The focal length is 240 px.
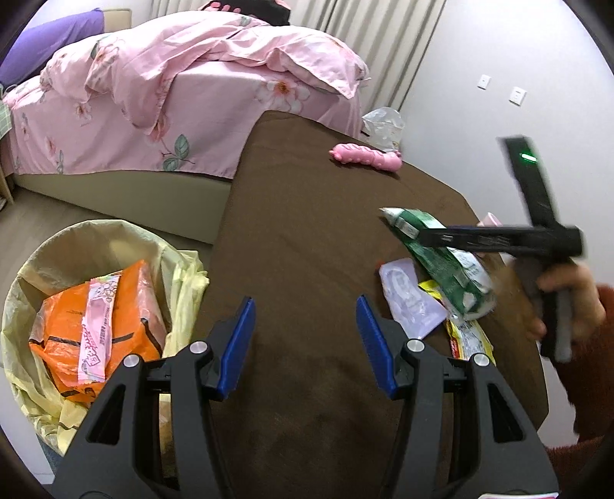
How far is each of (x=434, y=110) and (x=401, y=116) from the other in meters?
0.564

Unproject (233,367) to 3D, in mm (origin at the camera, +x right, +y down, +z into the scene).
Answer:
(-25, 44, 74)

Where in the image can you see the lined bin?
(96, 318)

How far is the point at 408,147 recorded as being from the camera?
1.619 m

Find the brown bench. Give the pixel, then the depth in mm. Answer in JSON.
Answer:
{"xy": [307, 238], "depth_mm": 203}

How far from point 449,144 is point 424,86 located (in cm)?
77.9

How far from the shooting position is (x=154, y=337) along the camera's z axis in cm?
13.0

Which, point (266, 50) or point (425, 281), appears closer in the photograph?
point (425, 281)

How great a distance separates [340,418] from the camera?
11.4 centimetres

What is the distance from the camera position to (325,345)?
14.5 centimetres

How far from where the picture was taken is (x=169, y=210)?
2.072 feet

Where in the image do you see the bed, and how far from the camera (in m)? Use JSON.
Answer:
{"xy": [184, 88], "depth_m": 0.374}

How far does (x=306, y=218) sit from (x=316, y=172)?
9.3 centimetres

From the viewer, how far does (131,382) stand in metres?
0.050

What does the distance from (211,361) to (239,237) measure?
119 millimetres

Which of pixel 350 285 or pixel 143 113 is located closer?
pixel 350 285

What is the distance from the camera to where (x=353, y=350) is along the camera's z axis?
0.149 meters

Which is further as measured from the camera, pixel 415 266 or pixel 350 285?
pixel 415 266

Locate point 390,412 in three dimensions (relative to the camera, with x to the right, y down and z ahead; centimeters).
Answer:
(5.9, 11.5, 12.4)

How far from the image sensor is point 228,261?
161 mm
